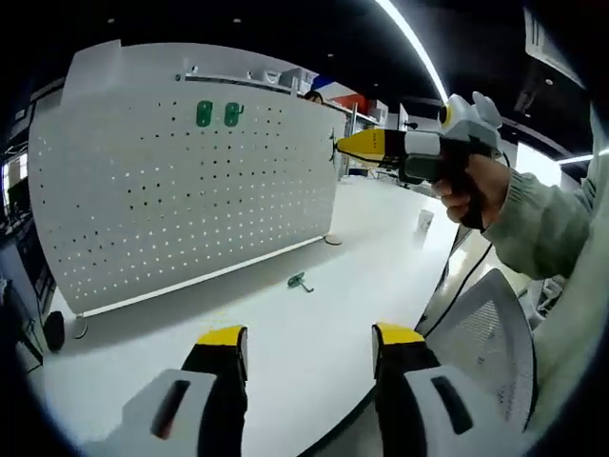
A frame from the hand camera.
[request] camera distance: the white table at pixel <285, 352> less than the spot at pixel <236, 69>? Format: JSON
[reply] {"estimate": true}
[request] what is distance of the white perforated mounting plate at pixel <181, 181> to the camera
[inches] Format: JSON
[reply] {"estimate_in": 10.6}
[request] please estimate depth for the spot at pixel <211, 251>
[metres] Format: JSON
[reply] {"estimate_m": 0.360}
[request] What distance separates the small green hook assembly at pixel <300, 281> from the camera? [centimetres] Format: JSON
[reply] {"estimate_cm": 40.0}
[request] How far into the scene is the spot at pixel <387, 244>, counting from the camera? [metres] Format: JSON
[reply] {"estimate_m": 0.615}
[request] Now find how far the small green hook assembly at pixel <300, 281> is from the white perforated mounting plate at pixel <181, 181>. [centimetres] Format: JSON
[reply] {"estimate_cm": 29.0}
